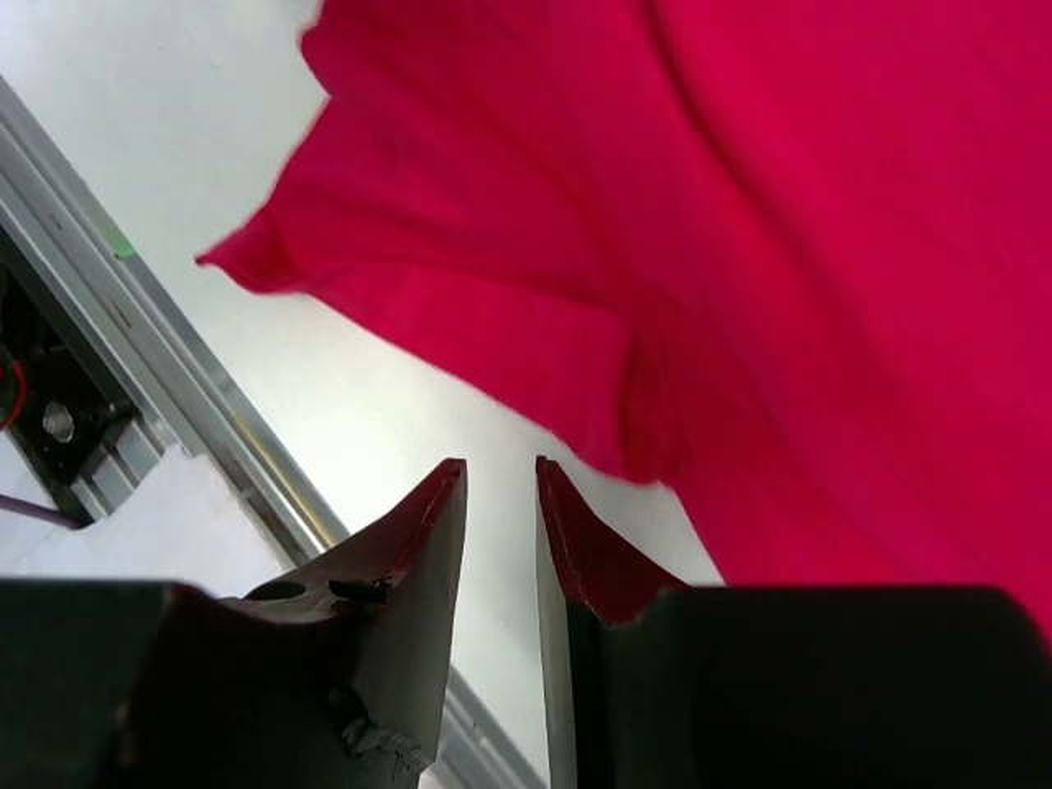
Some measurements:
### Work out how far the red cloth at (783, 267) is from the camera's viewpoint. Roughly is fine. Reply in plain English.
The camera is separated from the red cloth at (783, 267) by 7 inches.

